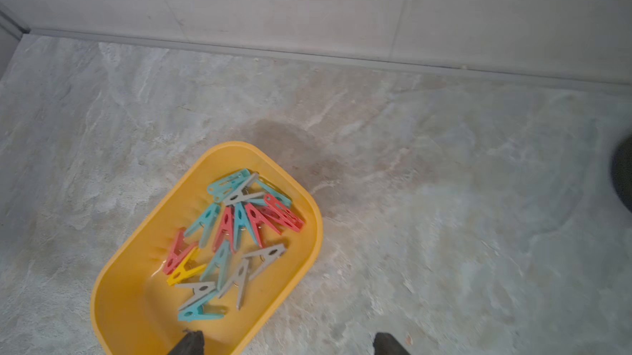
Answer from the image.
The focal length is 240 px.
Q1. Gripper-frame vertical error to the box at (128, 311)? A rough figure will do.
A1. Down by 0.16 m.

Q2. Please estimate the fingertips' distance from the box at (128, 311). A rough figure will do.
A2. Around 0.29 m.

